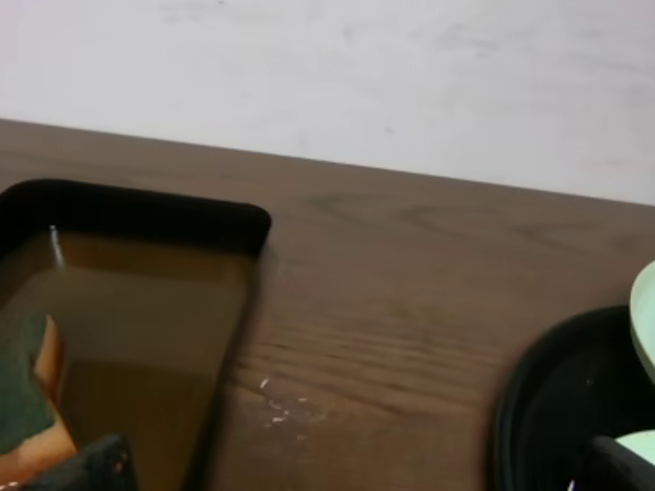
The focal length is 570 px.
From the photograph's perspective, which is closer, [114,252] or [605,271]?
[114,252]

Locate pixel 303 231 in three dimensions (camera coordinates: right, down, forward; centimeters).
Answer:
(-2.0, -1.1, 48.2)

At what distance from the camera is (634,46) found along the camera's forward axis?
52.8 centimetres

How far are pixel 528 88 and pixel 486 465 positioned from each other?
0.400 m

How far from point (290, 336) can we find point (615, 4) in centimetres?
42.8

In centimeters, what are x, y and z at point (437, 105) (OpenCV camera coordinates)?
(11.2, -14.2, 57.7)

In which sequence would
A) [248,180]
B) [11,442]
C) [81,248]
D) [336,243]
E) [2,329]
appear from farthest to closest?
[248,180]
[336,243]
[81,248]
[2,329]
[11,442]

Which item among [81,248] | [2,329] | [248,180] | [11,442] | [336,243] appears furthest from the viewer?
[248,180]

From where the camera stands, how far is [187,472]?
0.846ft

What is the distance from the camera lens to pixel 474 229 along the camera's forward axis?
0.515 m

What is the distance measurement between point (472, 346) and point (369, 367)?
7.6cm

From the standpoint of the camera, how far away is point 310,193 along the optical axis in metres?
0.546

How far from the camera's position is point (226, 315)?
1.230 feet

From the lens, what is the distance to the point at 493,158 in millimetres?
599

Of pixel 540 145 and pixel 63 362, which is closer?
pixel 63 362

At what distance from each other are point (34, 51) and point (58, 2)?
0.059 metres

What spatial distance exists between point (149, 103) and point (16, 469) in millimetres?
436

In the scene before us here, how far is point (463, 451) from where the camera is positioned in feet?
0.968

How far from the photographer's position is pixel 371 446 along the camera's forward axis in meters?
0.293

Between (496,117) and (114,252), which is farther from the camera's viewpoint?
(496,117)

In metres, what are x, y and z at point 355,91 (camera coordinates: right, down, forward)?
(0.029, -0.155, 0.578)

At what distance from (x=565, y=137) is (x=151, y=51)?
16.87 inches

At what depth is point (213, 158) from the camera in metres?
0.593
